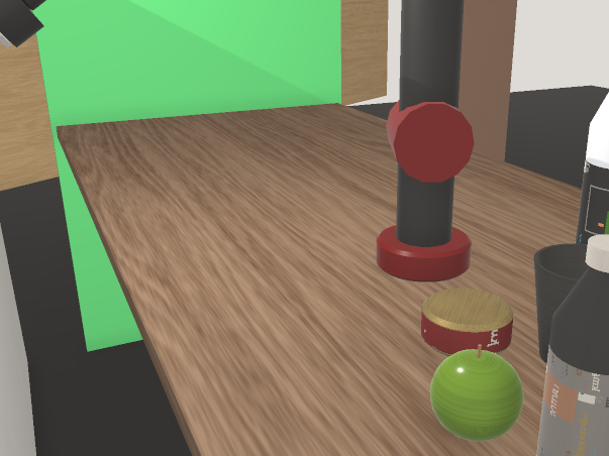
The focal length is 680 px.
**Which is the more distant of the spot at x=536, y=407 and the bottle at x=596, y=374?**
the spot at x=536, y=407

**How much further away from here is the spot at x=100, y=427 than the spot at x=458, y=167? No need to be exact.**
about 810mm

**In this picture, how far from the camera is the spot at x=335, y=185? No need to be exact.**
about 1132mm

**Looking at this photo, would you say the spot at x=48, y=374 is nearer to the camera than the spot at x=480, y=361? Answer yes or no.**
no

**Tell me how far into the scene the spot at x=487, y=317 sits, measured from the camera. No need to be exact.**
about 599mm

